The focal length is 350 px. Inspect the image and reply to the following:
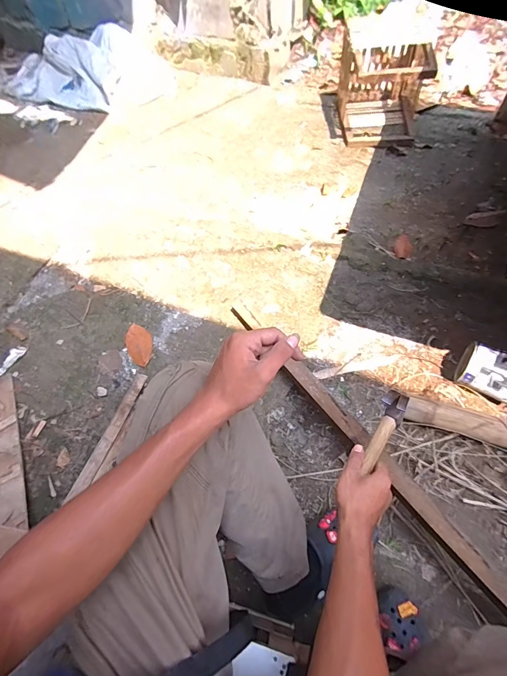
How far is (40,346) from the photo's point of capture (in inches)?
39.79

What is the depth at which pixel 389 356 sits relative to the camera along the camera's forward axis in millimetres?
939

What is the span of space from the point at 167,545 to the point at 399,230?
1131 mm

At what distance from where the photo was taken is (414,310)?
3.292ft

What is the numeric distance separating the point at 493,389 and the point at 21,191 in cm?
173.8

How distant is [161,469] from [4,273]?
1.149m

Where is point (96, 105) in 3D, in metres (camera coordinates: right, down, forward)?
(-0.730, -1.080, 1.628)

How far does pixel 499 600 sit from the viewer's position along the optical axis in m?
0.542

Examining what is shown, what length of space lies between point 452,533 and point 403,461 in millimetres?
205

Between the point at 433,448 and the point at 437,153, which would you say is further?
the point at 437,153

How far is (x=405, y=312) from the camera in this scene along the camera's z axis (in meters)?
1.006

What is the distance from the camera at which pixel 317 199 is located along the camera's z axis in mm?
1270

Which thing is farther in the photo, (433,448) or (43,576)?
(433,448)

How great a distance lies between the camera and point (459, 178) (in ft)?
4.203

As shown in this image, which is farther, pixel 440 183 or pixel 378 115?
pixel 378 115

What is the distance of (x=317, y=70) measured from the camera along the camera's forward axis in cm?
174.9

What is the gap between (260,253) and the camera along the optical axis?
1135 millimetres

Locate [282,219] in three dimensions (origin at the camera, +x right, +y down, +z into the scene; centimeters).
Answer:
(9.8, -40.7, 120.4)

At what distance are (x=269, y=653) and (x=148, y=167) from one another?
149.5 cm

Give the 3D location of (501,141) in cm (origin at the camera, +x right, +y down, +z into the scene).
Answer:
(96.0, -75.9, 135.3)

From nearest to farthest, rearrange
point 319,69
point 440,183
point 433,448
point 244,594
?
point 244,594 < point 433,448 < point 440,183 < point 319,69

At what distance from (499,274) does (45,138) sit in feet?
6.222

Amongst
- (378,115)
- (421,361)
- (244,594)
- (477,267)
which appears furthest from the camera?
(378,115)
